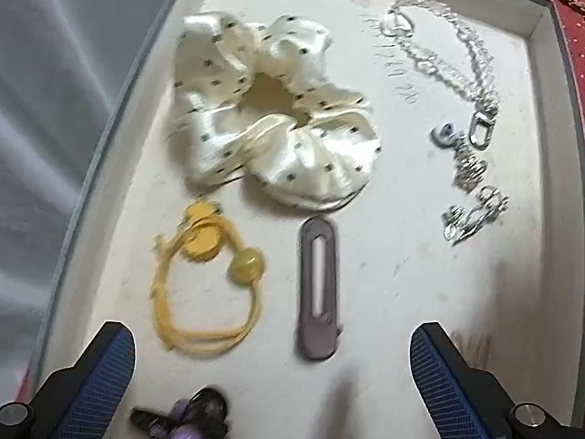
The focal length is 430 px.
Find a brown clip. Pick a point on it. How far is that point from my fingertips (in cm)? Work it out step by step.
Where the fingertips would meet: pixel (271, 323), depth ≈ 13.1 cm
Brown clip: pixel (319, 323), depth ≈ 16.1 cm
Ahead = object depth − fingertip depth = 16.1 − 13.1 = 3.0 cm
Right of the fingertips ≈ 1.8 cm
Down from the fingertips ≈ 0.8 cm
Distance = √(ahead² + right² + down²) = √(3.0² + 1.8² + 0.8²) = 3.6 cm
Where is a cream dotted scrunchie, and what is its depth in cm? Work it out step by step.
Position in the image: (319, 164)
Opposite edges: (174, 106), (369, 116)
Size in the image = √((369 − 174)² + (116 − 106)²) = 195 px
True size ≈ 8.2 cm
Distance = focal length × true size ÷ size in the image = 430 × 8.2 ÷ 195 = 18.1 cm
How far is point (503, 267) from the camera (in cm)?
17.4
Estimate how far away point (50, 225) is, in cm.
50.4
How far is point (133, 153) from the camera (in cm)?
18.2
